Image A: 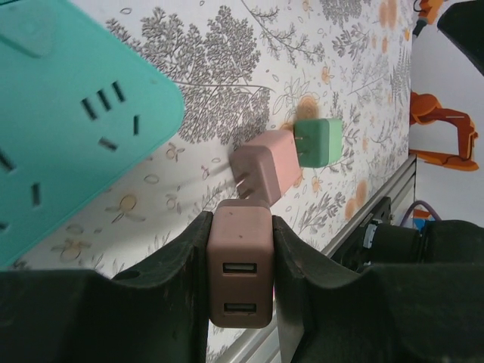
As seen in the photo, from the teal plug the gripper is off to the left.
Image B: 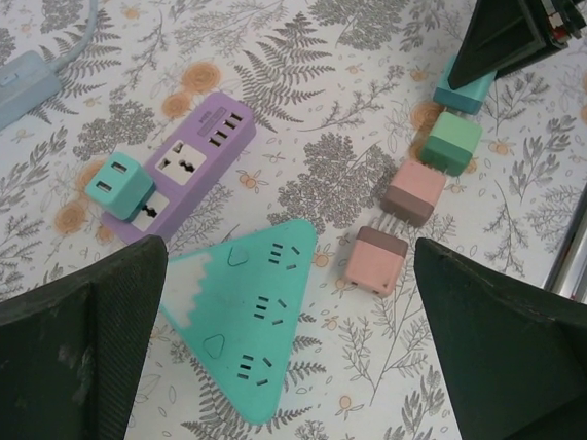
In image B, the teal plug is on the left.
